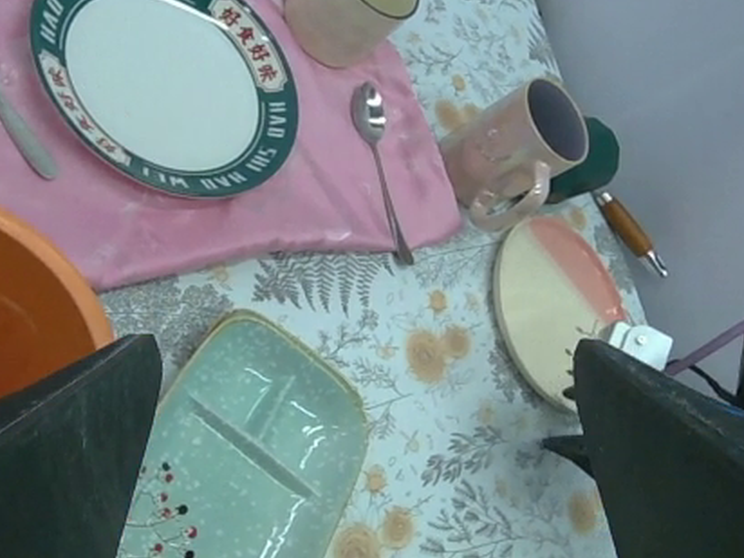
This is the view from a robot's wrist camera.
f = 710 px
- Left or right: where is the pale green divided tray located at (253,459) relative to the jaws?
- left
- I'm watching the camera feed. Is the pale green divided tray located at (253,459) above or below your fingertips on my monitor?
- below
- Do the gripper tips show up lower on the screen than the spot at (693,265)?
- yes
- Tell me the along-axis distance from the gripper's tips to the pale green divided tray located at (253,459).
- around 10.7 centimeters
